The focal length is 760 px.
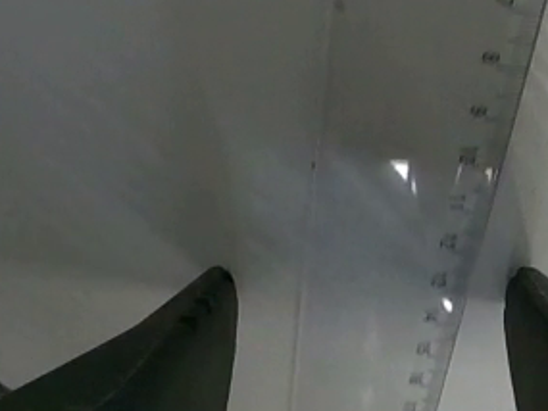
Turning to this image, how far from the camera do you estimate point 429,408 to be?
0.557 feet

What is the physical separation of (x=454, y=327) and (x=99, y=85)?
0.083 metres

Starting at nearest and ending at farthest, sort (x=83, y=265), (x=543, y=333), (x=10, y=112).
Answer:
(x=543, y=333)
(x=10, y=112)
(x=83, y=265)

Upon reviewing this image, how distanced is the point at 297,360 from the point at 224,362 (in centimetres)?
3.1

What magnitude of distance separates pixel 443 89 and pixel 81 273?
81 mm

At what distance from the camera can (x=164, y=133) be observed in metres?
0.132

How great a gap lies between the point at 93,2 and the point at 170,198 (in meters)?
0.038

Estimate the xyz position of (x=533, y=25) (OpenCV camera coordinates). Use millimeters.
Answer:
(39, -27, 110)

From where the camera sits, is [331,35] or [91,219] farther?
[91,219]

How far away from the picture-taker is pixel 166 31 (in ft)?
0.392

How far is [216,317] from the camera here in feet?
0.428

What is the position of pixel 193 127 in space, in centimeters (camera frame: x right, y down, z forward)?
(-1.3, -1.3, 13.0)

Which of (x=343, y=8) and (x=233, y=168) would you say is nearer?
(x=343, y=8)

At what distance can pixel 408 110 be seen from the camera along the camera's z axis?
0.122 m

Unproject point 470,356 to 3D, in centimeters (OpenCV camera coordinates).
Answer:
(4.1, 3.2, 15.7)

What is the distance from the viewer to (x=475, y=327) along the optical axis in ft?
0.498

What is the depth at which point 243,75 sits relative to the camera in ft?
0.402

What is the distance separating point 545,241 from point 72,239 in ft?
0.292

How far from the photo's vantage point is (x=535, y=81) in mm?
115

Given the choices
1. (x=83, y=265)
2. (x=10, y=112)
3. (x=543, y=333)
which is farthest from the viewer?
(x=83, y=265)

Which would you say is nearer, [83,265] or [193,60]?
[193,60]

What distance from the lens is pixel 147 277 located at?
154 mm

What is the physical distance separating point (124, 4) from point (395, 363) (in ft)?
0.302
